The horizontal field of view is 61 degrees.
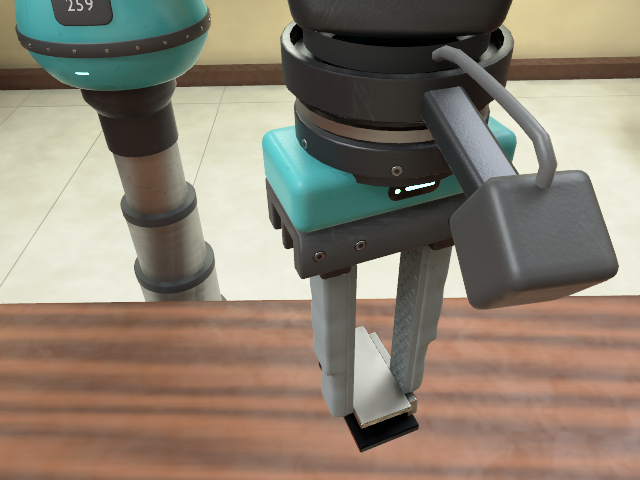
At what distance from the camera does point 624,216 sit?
2332mm

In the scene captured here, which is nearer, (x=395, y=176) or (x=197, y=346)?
(x=395, y=176)

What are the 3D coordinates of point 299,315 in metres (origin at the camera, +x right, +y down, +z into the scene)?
(-0.029, 0.108, 0.767)

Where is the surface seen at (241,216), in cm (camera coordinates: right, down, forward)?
(-34.8, -10.4, 238.9)

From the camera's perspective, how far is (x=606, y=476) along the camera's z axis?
57.9cm

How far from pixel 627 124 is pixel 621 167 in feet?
1.61

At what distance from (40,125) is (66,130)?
0.19 metres

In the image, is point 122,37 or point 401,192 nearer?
point 401,192

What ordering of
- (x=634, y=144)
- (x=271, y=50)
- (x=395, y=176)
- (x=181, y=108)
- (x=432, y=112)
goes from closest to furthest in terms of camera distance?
(x=432, y=112) < (x=395, y=176) < (x=634, y=144) < (x=181, y=108) < (x=271, y=50)

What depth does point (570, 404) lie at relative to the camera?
647 mm

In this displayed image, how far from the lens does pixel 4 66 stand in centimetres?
355.0

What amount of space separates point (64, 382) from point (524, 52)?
353.6 centimetres

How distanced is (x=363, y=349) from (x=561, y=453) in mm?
428

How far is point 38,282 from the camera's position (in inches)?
82.12

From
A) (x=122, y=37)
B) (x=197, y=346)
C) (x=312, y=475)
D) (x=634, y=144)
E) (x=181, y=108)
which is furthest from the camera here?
(x=181, y=108)

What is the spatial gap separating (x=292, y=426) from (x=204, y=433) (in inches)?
4.04

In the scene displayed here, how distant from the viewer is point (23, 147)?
2910 mm

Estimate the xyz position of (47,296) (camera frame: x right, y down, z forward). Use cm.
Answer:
(-102.5, 21.2, 202.6)

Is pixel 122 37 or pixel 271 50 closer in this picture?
pixel 122 37

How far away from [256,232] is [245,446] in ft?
5.63

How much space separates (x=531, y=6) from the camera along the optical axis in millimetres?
3306

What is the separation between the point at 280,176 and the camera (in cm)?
17.3

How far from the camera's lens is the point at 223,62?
3531mm
